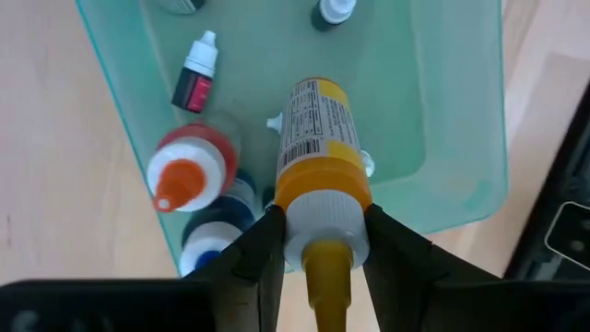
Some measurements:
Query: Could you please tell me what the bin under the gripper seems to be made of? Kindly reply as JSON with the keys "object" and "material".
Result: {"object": "bin", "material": "translucent plastic"}
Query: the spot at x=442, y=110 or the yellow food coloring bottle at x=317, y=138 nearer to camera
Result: The yellow food coloring bottle
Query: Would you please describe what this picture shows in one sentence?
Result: A black gripper holds a yellow bottle with a white and yellow cap above a translucent greenish bin containing several other small bottles, on a light wooden surface.
